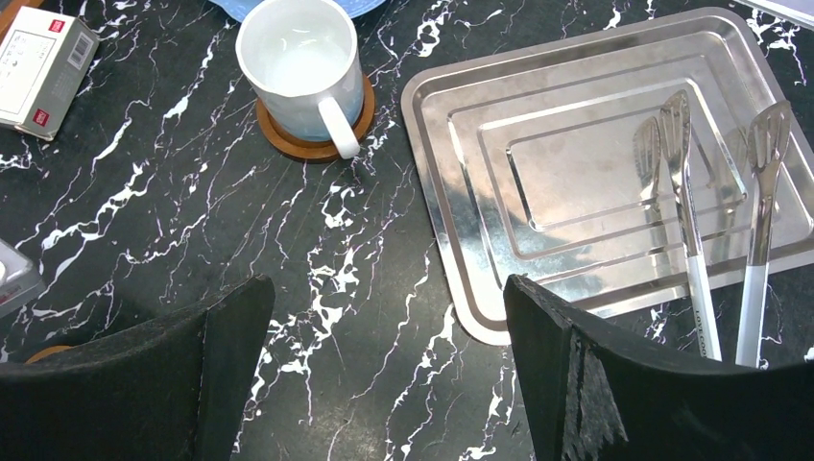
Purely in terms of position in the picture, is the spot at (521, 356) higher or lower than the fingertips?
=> lower
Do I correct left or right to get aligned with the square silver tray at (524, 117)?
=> right
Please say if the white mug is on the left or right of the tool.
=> left
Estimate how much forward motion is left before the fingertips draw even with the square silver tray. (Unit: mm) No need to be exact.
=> 253 mm
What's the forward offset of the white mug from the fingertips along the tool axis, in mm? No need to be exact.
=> 227 mm
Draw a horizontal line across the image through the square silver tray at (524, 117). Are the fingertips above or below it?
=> below
